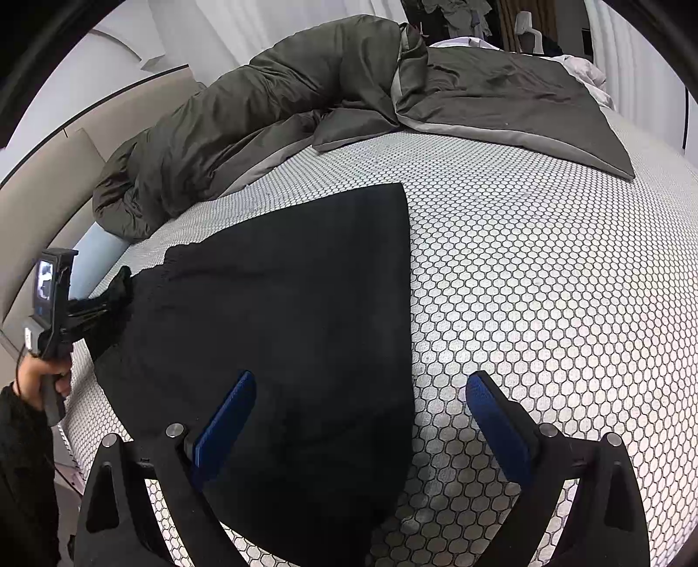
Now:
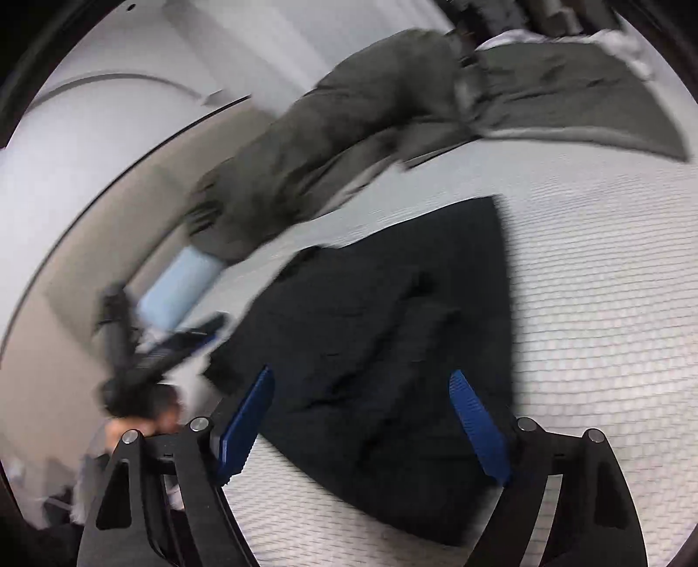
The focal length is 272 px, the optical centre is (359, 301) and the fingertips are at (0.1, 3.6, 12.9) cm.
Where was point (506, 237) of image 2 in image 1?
[413, 226]
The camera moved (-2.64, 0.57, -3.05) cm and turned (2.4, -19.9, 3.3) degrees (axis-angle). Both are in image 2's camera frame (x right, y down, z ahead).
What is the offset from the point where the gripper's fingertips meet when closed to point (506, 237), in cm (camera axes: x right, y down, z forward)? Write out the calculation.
Match in image 1: (413, 226)
Lens distortion: too large to triangulate
Depth ≈ 27.4 cm
Right of the camera ≈ 17.0 cm
Down from the camera ≈ -7.3 cm
Offset = (right, down, depth) - fingertips = (17.0, -7.3, 27.4) - (0.1, 3.6, 12.9) = (16.9, -10.9, 14.5) cm
Is that point where the fingertips would close? no
